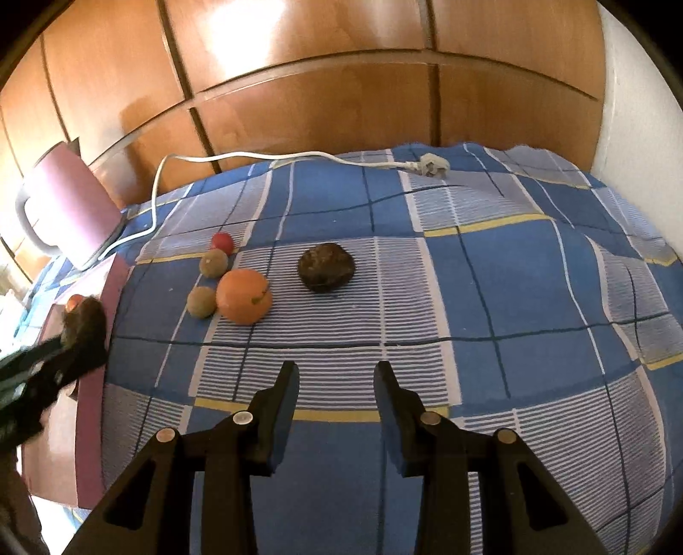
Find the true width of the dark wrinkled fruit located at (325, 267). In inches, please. 1.6 in or so.
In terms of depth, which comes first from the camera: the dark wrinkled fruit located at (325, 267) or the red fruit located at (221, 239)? The dark wrinkled fruit is in front.
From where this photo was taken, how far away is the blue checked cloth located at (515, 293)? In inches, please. Around 6.6 in.
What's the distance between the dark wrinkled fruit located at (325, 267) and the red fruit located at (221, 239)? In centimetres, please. Somewhere around 12.2 cm.
